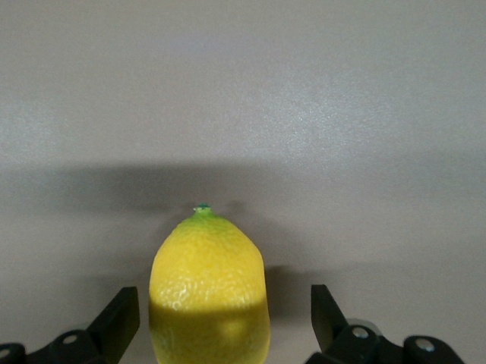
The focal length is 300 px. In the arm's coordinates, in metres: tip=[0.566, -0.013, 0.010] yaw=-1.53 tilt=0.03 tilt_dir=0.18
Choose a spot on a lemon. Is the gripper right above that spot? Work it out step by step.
Lemon: pixel (209, 293)
Going straight down, the gripper lands at: (225, 290)
Gap right in the image ≈ -0.004 m
Gap up in the image ≈ 0.017 m
Image right, in the arm's axes = (cos(yaw), sin(yaw)) = (cos(-1.53), sin(-1.53)) = (0.041, -0.999)
Image up, in the arm's axes = (-sin(yaw), cos(yaw)) = (0.999, 0.041)
Move = gap right · image right + gap up · image up = -0.004 · (0.041, -0.999) + 0.017 · (0.999, 0.041) = (0.017, 0.005) m
New position = tip + move = (0.566, -0.013) + (0.017, 0.005) = (0.583, -0.008) m
Distance to move = √(0.017² + 0.005²) = 0.018 m
Lined up (within 0.02 m)? 0.018 < 0.02, so yes
